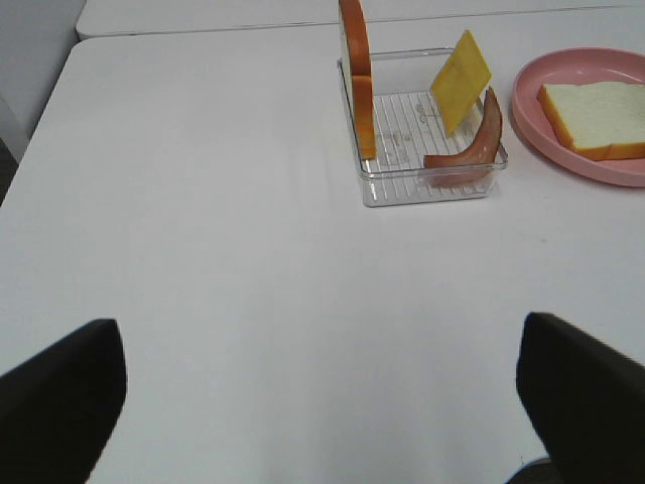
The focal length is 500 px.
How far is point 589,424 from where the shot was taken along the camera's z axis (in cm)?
9.4

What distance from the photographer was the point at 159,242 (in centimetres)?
45.4

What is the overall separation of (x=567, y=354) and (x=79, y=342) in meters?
0.099

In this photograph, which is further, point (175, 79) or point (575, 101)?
point (175, 79)

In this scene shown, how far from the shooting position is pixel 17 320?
40.4cm

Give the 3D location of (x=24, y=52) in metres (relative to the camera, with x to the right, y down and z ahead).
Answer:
(-0.339, -0.191, 0.575)

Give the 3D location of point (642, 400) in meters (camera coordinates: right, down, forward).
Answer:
(0.051, 0.029, 0.080)

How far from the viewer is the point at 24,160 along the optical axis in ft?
1.729

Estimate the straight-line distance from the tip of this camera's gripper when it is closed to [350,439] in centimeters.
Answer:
24.9

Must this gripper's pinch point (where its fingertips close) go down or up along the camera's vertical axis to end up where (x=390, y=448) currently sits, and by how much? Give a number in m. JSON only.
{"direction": "down", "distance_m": 0.121}

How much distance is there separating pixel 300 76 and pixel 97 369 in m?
0.555

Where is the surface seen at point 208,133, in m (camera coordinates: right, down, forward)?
(-0.124, -0.095, 0.550)

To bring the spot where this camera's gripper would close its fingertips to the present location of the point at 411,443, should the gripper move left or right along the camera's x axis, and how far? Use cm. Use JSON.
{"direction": "right", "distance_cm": 6.1}

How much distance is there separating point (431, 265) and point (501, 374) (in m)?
0.104

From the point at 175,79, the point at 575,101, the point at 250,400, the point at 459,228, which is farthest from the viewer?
the point at 175,79

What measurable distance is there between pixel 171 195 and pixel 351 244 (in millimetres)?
186

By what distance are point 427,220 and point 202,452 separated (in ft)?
0.886

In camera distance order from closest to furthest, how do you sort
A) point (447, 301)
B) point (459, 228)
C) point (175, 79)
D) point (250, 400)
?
1. point (250, 400)
2. point (447, 301)
3. point (459, 228)
4. point (175, 79)

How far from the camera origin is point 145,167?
0.516 metres

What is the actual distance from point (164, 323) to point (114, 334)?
301 mm

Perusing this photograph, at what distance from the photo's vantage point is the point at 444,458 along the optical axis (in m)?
0.331

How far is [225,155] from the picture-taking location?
20.75 inches

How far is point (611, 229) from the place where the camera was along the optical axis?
1.488 feet

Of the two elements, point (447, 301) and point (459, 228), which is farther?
point (459, 228)

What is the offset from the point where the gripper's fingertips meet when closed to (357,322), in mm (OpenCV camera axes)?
(29, 50, 276)

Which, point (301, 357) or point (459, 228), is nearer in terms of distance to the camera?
point (301, 357)

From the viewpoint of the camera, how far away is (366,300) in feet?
1.343
